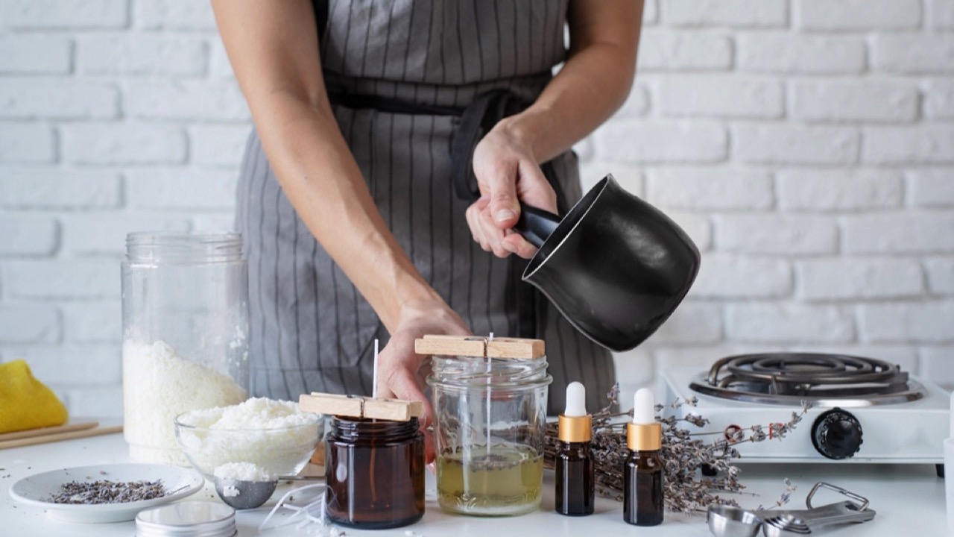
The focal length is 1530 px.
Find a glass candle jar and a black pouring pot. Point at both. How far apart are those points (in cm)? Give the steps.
Glass candle jar: pixel (179, 333), depth ≈ 129.0 cm
Black pouring pot: pixel (610, 265), depth ≈ 104.5 cm
Difference in the image plane ≈ 34.6 cm
Depth difference = 129.0 - 104.5 = 24.5 cm
Total distance = √(difference in the image plane² + depth difference²) = √(34.6² + 24.5²) = 42.4 cm
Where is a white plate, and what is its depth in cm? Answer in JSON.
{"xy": [111, 472], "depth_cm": 114.7}
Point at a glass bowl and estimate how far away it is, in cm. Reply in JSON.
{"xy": [249, 445], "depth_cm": 110.4}
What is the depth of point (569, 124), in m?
1.508
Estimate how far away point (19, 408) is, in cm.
133.6
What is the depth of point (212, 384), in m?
1.269
